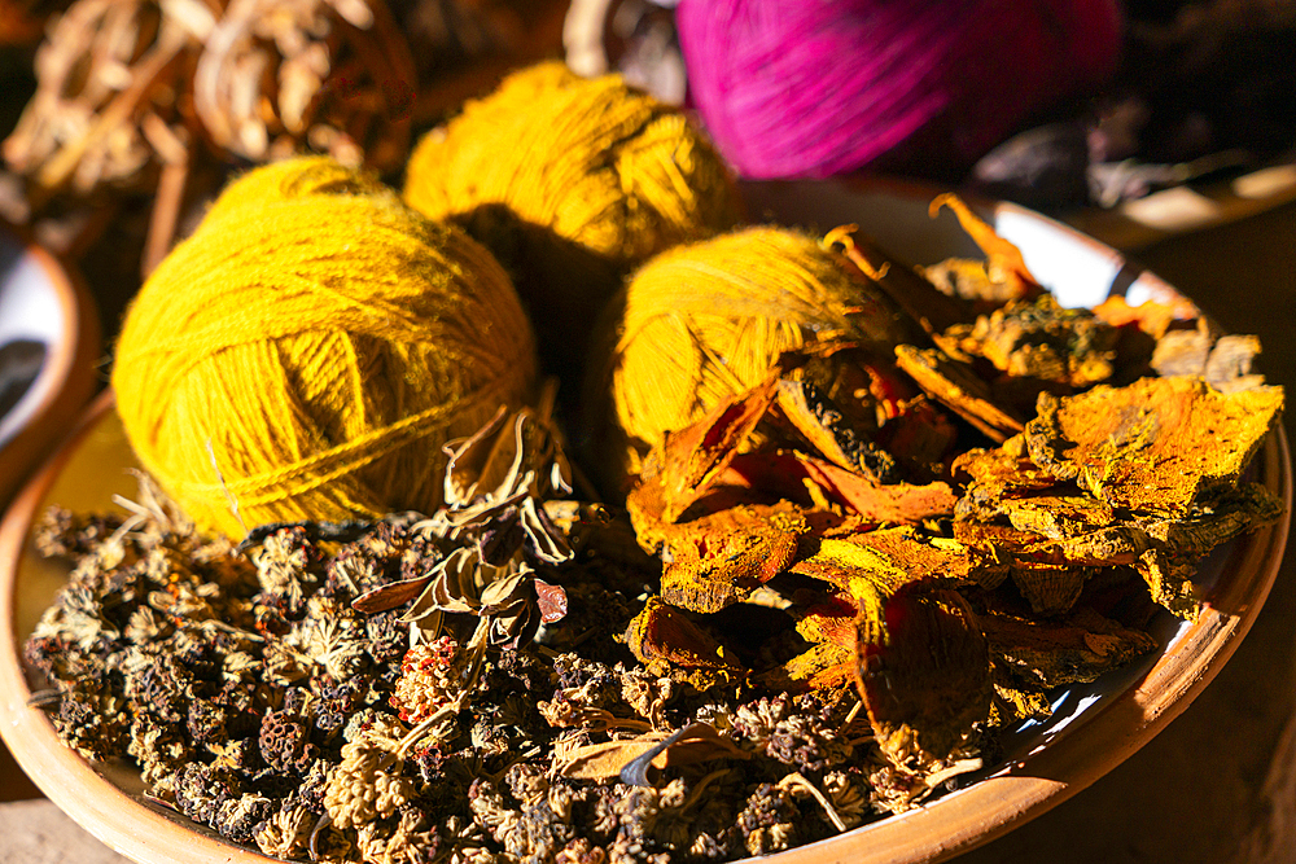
Q1. What distance is the dried leaf at <642, 746> from the camera at (inches)?
A1. 7.6 inches

Q2. What distance is the dried bark piece at <1152, 439> from the camera at (inches)?
A2. 8.2 inches

Q3. What distance is the skein of wool at <315, 352> from the camera at (inches)?
A3. 9.0 inches

Q4. What distance is pixel <585, 301> from the camera at (inches)?
A4. 11.6 inches

Q5. What distance is pixel <1078, 516> from the camera at (inches)?
A5. 7.6 inches

